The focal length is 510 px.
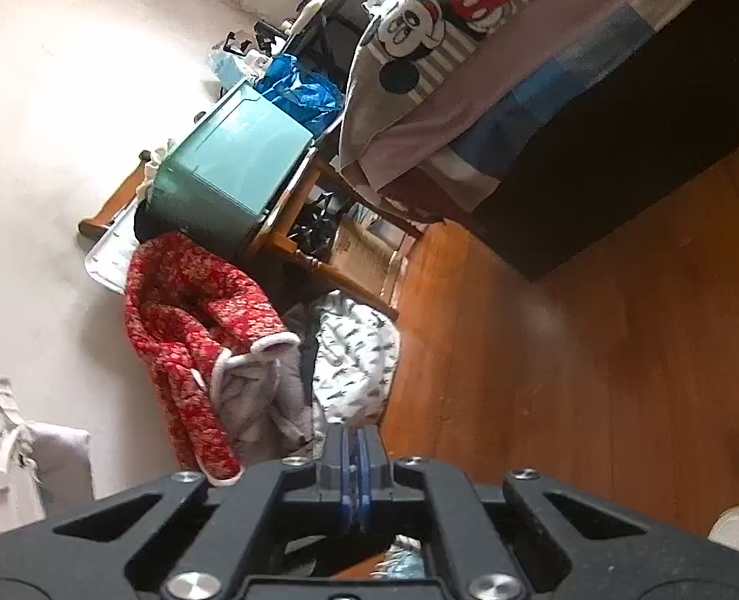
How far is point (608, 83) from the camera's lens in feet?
2.011

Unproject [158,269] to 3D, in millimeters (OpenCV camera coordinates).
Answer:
(-560, -87, 1273)

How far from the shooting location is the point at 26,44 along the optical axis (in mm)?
1558

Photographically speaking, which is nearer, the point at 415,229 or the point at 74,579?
the point at 74,579

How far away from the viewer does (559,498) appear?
82 millimetres

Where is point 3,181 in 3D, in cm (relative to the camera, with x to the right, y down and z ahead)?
(-118.7, -40.5, 130.7)

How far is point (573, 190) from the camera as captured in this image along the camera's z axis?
76.4 cm

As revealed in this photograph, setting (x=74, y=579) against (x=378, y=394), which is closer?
(x=74, y=579)

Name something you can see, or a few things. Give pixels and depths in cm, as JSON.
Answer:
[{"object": "red garment", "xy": [186, 318], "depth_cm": 119.9}, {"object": "green bin", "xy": [235, 167], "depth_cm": 127.5}]

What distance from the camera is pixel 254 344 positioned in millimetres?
1090

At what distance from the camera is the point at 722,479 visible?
417 millimetres

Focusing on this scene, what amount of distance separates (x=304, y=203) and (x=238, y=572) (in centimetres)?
137.7

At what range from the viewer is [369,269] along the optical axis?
4.946 ft

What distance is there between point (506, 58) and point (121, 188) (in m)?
1.361

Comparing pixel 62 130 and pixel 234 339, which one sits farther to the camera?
pixel 62 130

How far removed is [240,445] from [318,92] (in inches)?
45.10

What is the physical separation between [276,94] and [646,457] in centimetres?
145.6

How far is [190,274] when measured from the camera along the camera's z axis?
4.087 feet
